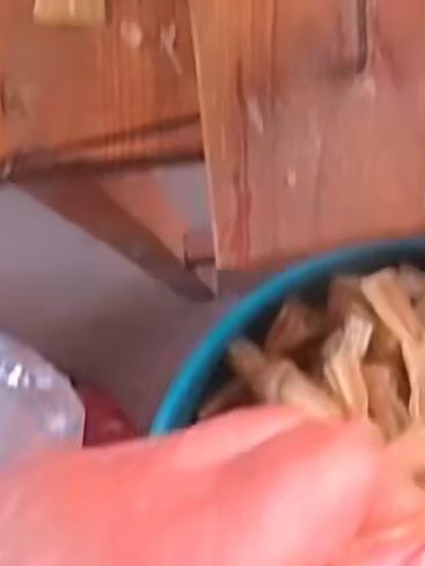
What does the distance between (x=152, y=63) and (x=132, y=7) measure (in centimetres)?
1.9

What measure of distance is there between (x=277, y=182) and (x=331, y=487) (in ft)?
0.363

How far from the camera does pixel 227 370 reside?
0.449 metres

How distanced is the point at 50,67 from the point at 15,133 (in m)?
0.023

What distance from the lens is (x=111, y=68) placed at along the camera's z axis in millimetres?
271

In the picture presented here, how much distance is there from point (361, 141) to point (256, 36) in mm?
45

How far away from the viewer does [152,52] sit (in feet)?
0.885

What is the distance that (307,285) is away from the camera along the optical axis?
1.467 feet

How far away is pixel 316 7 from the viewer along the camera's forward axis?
0.835ft

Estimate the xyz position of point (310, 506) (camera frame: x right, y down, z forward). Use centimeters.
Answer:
(1.7, 3.8, 15.5)

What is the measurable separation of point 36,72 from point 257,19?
6.9 centimetres

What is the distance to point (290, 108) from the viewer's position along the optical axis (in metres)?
0.251

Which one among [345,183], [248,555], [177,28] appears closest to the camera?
[248,555]

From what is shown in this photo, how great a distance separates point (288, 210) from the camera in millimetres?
247

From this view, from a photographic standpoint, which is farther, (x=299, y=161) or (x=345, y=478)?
(x=299, y=161)

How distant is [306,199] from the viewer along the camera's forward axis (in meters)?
0.247

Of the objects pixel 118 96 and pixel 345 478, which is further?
pixel 118 96

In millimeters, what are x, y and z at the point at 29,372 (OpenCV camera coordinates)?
(-109, 52, 561)

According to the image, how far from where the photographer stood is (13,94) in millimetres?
272

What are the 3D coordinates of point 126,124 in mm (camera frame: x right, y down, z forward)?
(-26, -48, 268)

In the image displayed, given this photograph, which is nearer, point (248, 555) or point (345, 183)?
point (248, 555)

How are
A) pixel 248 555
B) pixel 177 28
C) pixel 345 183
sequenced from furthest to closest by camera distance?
pixel 177 28, pixel 345 183, pixel 248 555

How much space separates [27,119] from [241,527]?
0.164 metres
